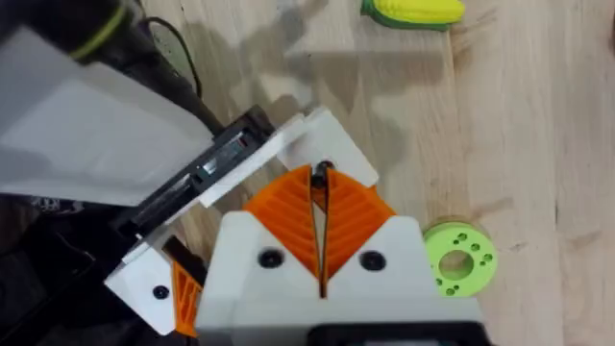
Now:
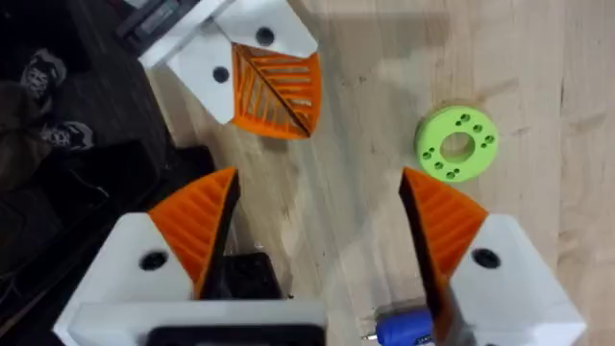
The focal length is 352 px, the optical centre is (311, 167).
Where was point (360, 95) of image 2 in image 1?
hidden
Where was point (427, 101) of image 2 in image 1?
[424, 217]
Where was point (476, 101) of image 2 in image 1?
[472, 217]
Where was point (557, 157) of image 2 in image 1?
[557, 271]
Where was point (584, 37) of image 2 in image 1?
[574, 161]
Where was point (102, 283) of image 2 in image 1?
on the gripper
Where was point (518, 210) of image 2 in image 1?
[520, 322]
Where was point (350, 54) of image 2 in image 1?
hidden
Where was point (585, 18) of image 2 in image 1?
[573, 145]
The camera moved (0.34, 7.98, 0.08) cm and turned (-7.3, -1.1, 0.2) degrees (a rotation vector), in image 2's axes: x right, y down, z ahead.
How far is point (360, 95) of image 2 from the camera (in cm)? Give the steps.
In image 1: hidden, so can't triangulate
Depth by eye ≈ 39.7 cm
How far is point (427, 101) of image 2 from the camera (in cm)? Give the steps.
In image 1: (424, 217)
Lens distortion: small
Without the rotation = (424, 217) rotated by (7.3, 1.1, -0.2) degrees = (430, 172)
Parallax in y = 172 - 101 = 71 px
Pixels from centre = 172 - 167 = 5 px
Depth = (focal length · move down - pixels from centre · move ahead) / parallax = (352 · 7.98 - 5 · 0.08) / 71 = (2808.96 - 0.4) / 71 = 2808.56 / 71 = 39.6 cm
